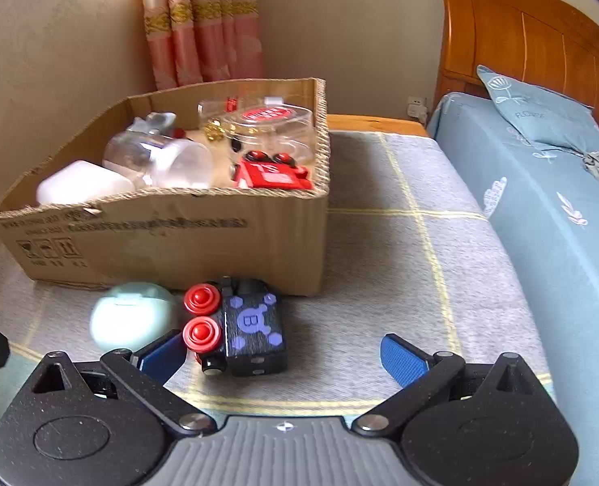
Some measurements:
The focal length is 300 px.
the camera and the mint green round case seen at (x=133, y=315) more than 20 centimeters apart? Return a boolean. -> False
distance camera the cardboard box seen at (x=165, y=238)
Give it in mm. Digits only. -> 145
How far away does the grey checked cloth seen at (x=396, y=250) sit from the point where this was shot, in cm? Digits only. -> 21.2
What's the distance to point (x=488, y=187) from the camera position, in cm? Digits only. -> 69.5
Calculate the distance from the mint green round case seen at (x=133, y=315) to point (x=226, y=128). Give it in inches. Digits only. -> 7.2
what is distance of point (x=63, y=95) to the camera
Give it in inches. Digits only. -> 13.6
